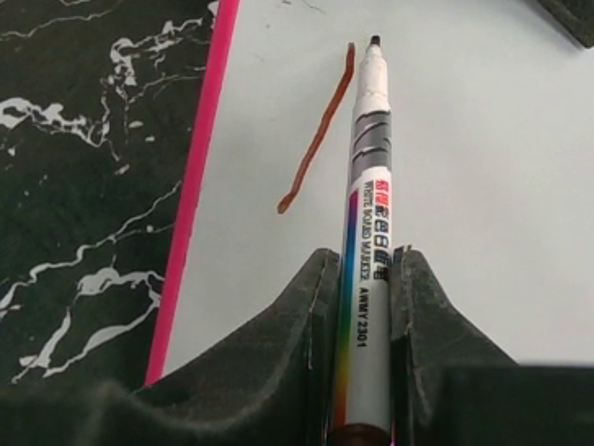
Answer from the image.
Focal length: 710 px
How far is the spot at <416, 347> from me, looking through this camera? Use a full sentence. From the viewpoint of this photo, the spot at <416, 347> is 9.1 centimetres away.
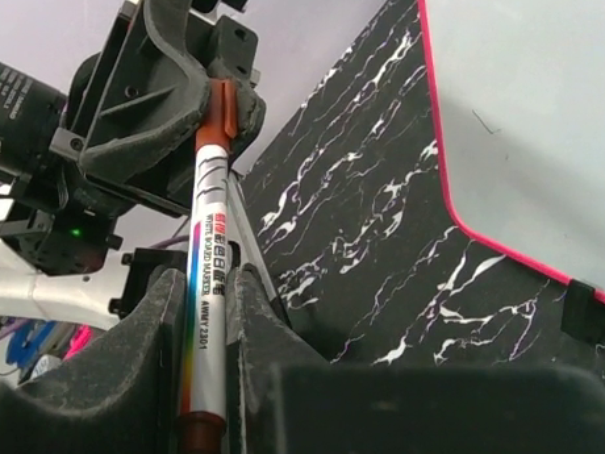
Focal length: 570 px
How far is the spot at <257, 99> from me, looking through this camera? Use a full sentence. From the viewpoint of this photo, the spot at <257, 99> is 19.6 centimetres away.
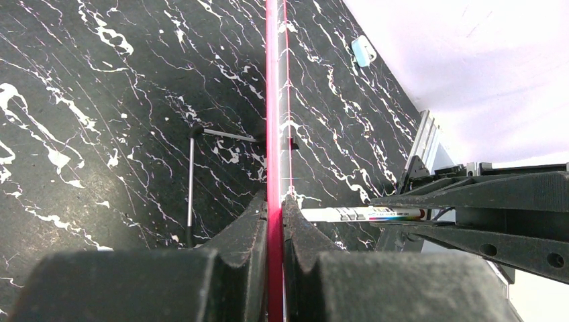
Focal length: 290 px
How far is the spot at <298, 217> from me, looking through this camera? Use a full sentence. From the viewpoint of this photo, the spot at <298, 217> is 10.5 centimetres away.
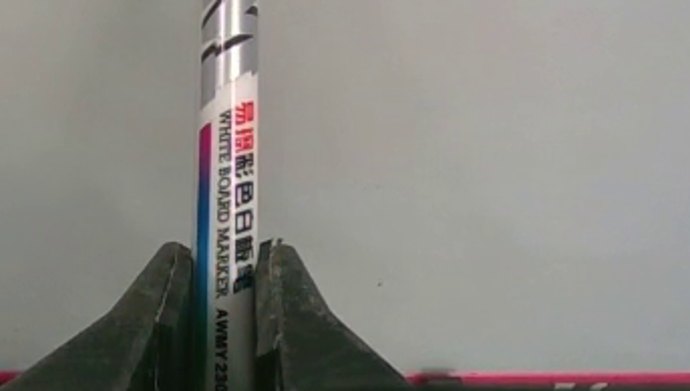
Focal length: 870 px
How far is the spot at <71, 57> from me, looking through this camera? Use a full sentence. From the viewpoint of this photo, the spot at <71, 57> is 19.6 centimetres away.
